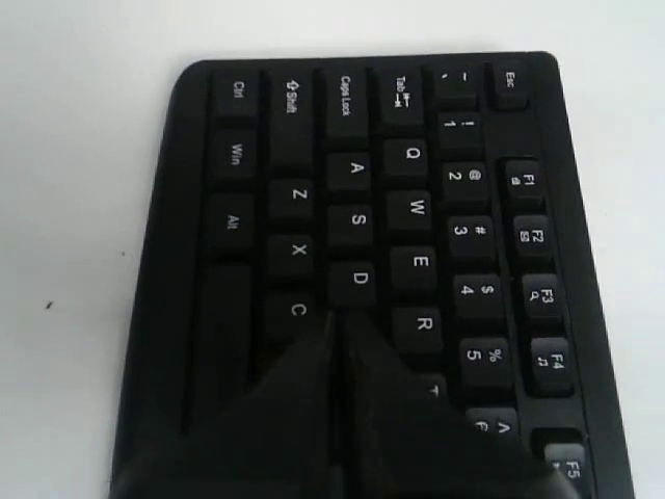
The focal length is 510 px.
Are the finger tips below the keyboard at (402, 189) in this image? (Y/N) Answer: Y
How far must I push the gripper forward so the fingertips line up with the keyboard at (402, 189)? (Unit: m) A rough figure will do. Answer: 0.06
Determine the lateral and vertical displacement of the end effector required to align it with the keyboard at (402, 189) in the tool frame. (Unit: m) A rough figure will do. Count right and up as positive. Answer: [0.02, 0.03]
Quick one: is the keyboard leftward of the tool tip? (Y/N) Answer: N
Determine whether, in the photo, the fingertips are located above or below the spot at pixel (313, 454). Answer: above
